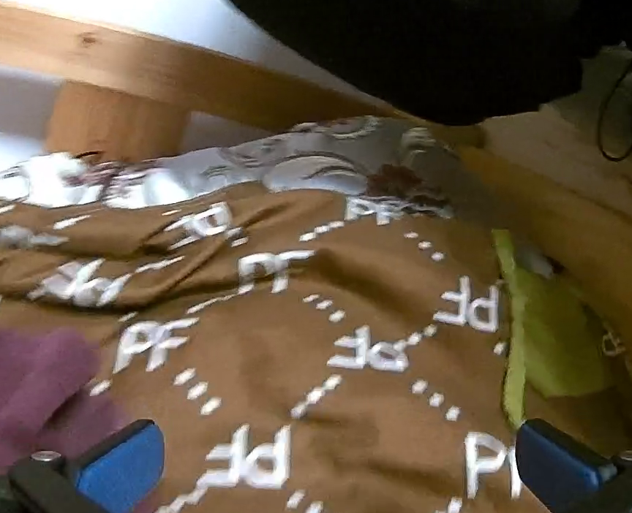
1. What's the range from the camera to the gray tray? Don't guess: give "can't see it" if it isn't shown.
can't see it
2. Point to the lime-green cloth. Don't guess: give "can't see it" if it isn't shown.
(550, 337)
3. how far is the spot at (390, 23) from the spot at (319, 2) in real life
The direct distance between the spot at (319, 2) and the spot at (390, 23) works out to 1.4in.
